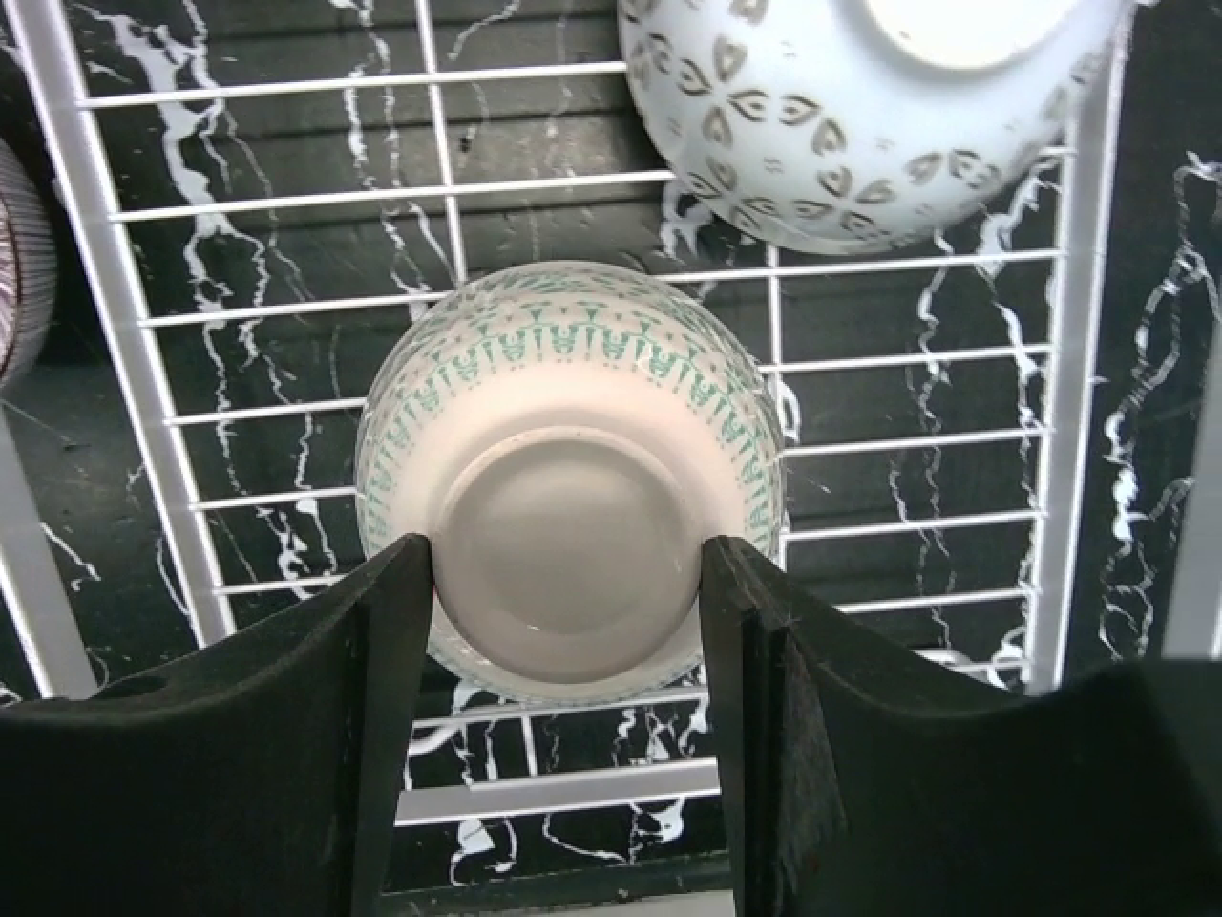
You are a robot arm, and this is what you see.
Query: How wide does the hand have to open to take the white lattice bowl at (569, 425)? Use mm. Use a full sentence.
Result: A grasp on the white lattice bowl at (569, 425) requires a jaw opening of about 93 millimeters.
Query: What is the distance between the camera and the white lattice bowl at (569, 425)? Use mm. Use a full sentence.
Result: Along the camera's viewing axis, the white lattice bowl at (569, 425) is 143 millimeters out.
